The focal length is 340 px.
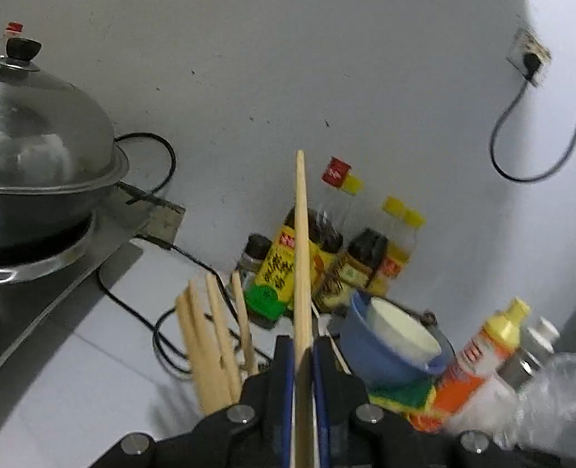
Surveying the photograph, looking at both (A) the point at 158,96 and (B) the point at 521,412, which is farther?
(A) the point at 158,96

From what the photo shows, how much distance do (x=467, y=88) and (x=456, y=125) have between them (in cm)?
7.3

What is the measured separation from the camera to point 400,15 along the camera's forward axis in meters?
0.456

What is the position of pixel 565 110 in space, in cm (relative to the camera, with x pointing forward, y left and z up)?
(49.9, -57.0, 27.2)

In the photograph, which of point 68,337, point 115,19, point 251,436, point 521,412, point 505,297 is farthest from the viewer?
point 505,297

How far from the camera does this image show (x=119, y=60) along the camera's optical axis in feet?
1.531

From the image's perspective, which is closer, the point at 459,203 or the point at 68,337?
the point at 68,337

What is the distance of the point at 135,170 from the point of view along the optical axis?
0.532 meters

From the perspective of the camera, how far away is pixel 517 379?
344 millimetres

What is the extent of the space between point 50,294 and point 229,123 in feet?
1.225

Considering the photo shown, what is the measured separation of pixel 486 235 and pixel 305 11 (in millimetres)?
519

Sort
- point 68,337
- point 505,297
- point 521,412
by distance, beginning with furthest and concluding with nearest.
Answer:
point 505,297 > point 68,337 > point 521,412

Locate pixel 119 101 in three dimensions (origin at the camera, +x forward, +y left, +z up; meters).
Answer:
(0.491, 0.282, 0.224)

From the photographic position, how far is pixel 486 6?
1.446 ft

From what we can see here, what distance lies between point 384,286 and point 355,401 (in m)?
0.497

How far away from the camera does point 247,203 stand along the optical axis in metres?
0.562

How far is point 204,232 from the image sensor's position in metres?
0.575

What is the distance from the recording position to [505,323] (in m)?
0.334

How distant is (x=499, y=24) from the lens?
451 millimetres

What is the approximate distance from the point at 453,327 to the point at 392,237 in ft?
0.954

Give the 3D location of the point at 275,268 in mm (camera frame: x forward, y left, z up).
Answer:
(464, 17, -46)

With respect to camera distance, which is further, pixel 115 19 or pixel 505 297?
pixel 505 297

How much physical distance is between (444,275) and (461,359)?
0.903 ft
